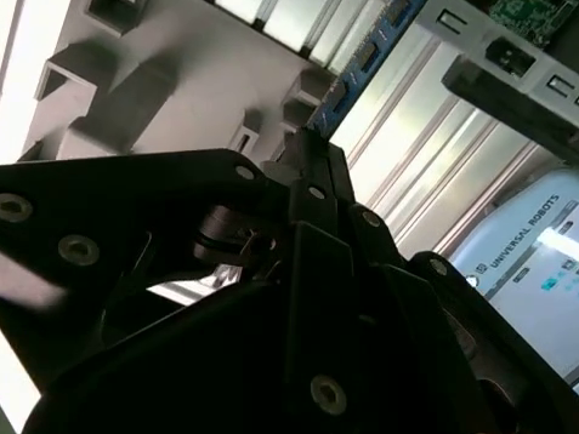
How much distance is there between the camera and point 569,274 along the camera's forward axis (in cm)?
42.7

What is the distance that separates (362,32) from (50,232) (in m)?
0.31

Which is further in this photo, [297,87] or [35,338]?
[297,87]

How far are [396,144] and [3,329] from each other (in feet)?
1.17

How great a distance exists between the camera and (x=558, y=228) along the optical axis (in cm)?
39.6

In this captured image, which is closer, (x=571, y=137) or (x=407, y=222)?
(x=571, y=137)

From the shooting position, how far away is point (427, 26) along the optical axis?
0.18m

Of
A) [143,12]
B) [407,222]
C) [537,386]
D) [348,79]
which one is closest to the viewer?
[537,386]

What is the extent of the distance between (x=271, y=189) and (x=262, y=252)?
0.055ft

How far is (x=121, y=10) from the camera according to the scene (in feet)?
1.05

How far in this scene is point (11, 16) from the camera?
34.0 cm

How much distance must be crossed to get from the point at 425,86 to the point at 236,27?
0.15 m

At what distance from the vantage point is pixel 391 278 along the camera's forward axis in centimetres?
10.2

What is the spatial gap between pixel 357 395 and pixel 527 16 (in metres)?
0.34

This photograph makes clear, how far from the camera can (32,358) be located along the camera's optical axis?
0.07 m

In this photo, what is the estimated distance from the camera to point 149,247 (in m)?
0.10

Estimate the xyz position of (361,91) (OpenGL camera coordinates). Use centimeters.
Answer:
(2.5, 4.4, -16.8)

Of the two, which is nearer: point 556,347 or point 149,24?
point 149,24

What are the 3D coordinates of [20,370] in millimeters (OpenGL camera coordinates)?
(-38, -22, -68)

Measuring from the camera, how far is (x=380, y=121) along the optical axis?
0.38 m

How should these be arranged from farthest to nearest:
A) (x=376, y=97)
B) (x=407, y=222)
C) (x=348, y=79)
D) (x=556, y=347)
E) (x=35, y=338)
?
(x=556, y=347) > (x=407, y=222) > (x=376, y=97) > (x=348, y=79) > (x=35, y=338)

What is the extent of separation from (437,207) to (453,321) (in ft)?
1.07

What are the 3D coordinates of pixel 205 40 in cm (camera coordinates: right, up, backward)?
(-6.1, 12.9, -34.4)
